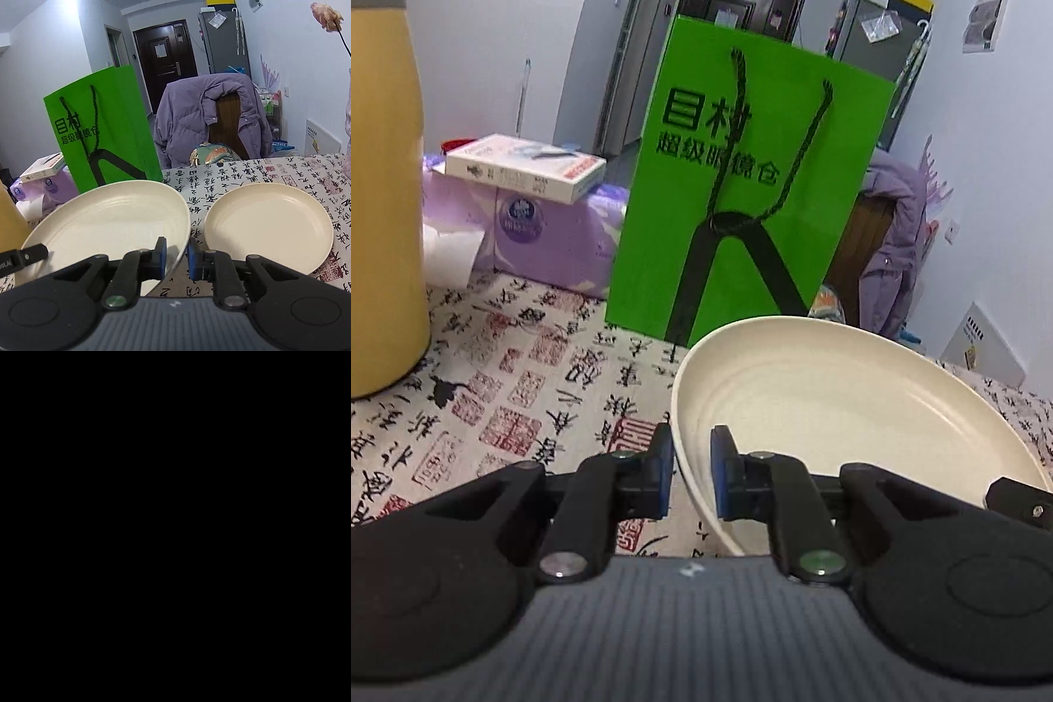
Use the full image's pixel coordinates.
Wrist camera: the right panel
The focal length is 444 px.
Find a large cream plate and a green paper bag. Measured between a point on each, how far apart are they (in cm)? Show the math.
Large cream plate: pixel (845, 406), depth ≈ 22.4 cm
Green paper bag: pixel (744, 199), depth ≈ 33.8 cm
Difference across the image ≈ 14.9 cm
Depth difference = 33.8 - 22.4 = 11.4 cm
Total distance = sqrt(difference across the image^2 + depth difference^2) = sqrt(14.9^2 + 11.4^2) = 18.8 cm
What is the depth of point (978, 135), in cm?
151.8
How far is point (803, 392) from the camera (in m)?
0.225
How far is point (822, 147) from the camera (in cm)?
30.9
